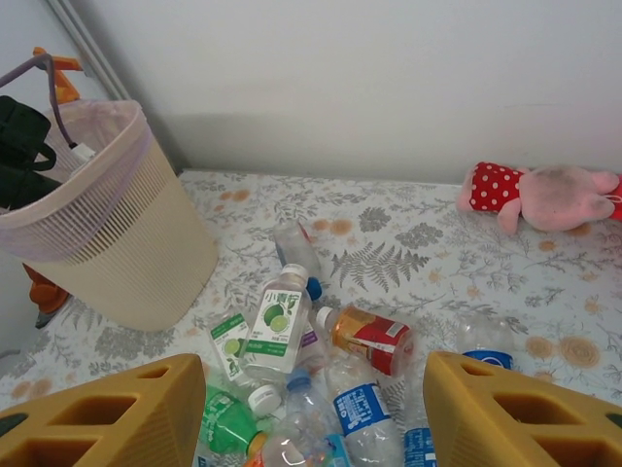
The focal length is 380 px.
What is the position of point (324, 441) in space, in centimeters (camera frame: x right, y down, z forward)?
(1.3, 22.1, 40.4)

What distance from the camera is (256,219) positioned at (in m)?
0.77

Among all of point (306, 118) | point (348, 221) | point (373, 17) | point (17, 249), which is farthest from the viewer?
point (306, 118)

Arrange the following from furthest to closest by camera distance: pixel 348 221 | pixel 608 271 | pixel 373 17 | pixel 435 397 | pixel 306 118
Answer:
pixel 306 118, pixel 348 221, pixel 373 17, pixel 608 271, pixel 435 397

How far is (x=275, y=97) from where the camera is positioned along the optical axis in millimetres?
762

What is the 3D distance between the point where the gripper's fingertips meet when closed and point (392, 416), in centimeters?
41.5

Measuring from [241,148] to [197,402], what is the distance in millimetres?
873

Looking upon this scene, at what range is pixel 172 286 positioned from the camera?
61.1 centimetres

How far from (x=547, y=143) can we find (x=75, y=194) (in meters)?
0.69

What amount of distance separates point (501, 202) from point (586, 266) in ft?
0.46

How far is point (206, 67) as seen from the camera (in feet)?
2.55

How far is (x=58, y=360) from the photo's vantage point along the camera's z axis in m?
0.66

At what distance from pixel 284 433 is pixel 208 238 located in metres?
0.38

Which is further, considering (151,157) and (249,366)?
(151,157)

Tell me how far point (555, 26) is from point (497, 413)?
0.60m

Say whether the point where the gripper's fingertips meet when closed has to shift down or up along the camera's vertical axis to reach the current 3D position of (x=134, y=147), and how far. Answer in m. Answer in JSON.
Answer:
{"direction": "up", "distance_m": 0.148}

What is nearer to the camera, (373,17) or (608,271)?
(608,271)

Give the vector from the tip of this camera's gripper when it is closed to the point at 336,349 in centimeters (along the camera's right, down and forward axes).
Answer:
(3.2, 11.9, 40.8)

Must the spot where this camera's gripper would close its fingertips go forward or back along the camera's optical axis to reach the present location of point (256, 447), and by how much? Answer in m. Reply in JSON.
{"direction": "forward", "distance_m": 0.335}

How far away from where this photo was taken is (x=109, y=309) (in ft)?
1.87

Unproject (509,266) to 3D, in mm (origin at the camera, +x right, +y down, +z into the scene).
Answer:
(284, 48, 547)

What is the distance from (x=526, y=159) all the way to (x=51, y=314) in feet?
3.19

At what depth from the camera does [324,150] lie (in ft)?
2.66

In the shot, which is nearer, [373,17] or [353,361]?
[353,361]

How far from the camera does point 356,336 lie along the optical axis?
47.4 cm

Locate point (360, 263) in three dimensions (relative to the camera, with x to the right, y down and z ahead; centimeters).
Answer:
(7.8, 4.9, 62.3)

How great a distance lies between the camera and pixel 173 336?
0.62 m
